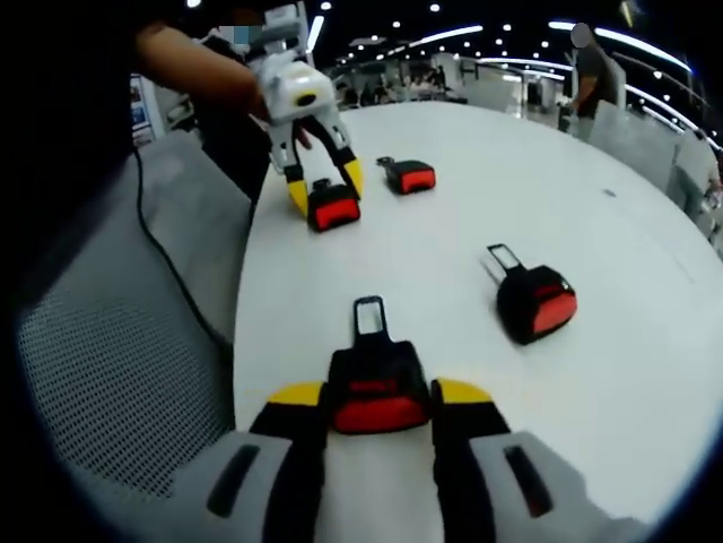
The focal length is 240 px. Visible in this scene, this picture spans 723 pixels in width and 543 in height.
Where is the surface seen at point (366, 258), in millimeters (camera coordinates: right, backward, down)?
(-3, -213, -17)

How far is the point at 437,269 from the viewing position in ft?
0.626

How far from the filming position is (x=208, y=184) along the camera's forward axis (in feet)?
0.886

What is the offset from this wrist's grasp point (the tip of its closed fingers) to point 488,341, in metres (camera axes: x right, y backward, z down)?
(0.074, -0.014, -0.020)

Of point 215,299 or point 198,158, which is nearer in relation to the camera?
point 215,299

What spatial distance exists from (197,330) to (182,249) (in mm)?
99

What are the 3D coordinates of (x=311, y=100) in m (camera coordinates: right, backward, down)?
(-0.064, -0.203, -0.194)

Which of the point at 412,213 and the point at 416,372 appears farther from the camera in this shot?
the point at 412,213

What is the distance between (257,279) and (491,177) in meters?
0.348

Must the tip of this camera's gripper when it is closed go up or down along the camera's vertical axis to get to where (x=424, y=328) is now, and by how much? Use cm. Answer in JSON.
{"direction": "up", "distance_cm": 2.7}

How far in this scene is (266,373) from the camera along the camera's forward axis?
14.6 centimetres

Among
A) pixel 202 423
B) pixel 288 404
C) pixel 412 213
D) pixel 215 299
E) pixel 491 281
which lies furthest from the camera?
pixel 412 213

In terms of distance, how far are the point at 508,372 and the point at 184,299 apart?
0.257 meters

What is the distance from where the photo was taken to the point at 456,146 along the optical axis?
0.430m

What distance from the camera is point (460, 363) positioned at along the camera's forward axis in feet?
0.437

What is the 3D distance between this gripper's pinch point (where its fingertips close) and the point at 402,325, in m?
0.048

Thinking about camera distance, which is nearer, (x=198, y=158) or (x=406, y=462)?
(x=406, y=462)

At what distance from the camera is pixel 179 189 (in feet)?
0.700

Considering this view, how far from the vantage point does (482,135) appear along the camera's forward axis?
509mm

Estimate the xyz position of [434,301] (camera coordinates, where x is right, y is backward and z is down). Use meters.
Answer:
(0.047, -0.169, 0.018)

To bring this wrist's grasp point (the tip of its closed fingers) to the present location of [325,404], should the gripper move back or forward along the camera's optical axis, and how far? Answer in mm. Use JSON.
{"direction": "back", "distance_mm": 26}

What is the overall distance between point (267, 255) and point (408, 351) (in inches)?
7.46

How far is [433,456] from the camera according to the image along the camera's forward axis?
0.318 ft

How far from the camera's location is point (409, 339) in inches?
5.95

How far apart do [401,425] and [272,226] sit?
10.64 inches

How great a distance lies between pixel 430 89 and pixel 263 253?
5838 millimetres

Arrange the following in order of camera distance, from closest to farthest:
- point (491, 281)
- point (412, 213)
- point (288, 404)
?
point (288, 404)
point (491, 281)
point (412, 213)
